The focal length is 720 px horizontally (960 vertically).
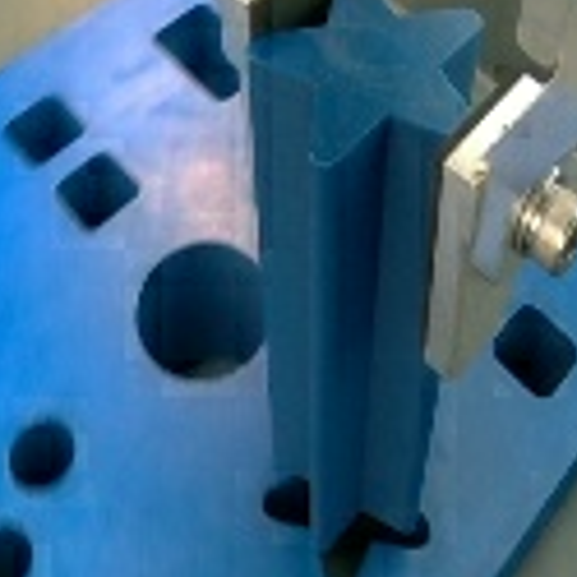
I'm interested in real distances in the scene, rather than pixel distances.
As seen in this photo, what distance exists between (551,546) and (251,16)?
0.18 meters

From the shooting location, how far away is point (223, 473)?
204mm

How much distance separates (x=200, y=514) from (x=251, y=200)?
0.308 ft

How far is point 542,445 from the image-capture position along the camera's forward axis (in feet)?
0.68

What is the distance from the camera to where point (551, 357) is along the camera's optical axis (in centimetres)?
23.6

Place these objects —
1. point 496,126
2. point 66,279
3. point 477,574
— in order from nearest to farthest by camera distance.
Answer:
point 496,126 → point 477,574 → point 66,279

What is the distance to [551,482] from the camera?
0.20 m

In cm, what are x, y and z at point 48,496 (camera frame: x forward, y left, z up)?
(20.0, 6.6, -4.4)

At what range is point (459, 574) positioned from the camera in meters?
0.19

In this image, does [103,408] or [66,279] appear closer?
[103,408]

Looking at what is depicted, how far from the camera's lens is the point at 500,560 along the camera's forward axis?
0.19m

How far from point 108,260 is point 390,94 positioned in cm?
14.9

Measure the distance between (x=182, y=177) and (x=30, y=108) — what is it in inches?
2.56

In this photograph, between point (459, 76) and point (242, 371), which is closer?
point (459, 76)

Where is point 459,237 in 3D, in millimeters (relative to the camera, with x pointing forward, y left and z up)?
(106, -25, 5)

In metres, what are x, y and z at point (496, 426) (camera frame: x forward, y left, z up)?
(0.211, -0.063, -0.031)

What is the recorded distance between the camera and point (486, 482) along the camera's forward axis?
0.663 ft

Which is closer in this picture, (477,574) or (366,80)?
(366,80)

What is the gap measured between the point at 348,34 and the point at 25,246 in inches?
6.14

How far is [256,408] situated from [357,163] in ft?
0.37

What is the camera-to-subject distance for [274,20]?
12.7 cm

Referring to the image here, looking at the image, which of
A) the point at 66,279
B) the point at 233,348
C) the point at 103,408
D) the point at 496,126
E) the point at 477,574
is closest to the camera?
the point at 496,126

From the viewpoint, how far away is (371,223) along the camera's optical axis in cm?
12.0
